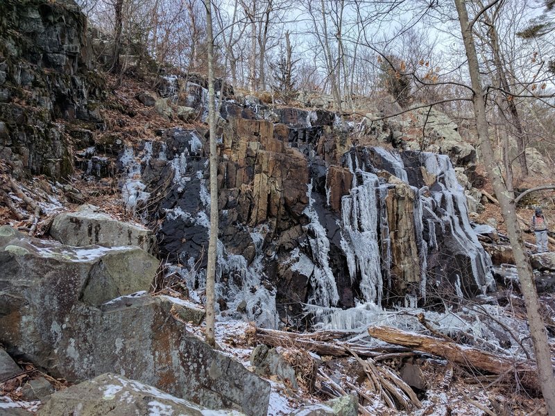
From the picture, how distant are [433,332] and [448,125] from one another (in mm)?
15785

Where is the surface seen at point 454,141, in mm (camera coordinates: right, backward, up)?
(9529, -17922, 3576)

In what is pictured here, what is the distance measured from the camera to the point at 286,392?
438 cm

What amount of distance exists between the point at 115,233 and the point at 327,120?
13.3 m

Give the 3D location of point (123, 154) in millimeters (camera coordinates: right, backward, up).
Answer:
(-4848, -10430, 1667)

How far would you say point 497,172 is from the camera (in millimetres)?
3750

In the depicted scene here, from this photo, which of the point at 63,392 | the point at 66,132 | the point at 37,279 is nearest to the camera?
the point at 63,392

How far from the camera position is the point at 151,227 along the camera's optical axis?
8508mm

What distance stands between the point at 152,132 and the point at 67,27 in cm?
377

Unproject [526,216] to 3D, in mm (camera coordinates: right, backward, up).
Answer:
(11160, -14859, -388)

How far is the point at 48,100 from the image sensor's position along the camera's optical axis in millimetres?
9070

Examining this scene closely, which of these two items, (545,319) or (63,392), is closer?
(63,392)

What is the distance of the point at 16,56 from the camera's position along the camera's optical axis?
8.47 meters

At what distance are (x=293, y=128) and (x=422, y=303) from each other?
8.43 m

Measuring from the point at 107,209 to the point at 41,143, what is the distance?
83.3 inches

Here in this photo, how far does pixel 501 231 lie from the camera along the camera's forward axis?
13625mm

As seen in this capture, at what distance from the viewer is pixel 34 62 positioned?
9281mm

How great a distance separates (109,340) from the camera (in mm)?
2797

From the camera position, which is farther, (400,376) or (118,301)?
(400,376)

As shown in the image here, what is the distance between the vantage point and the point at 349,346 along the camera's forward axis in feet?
19.8

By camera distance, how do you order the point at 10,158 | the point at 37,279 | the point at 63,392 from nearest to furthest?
the point at 63,392, the point at 37,279, the point at 10,158

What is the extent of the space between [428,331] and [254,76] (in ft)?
60.3

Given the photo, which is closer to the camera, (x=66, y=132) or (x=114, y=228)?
(x=114, y=228)
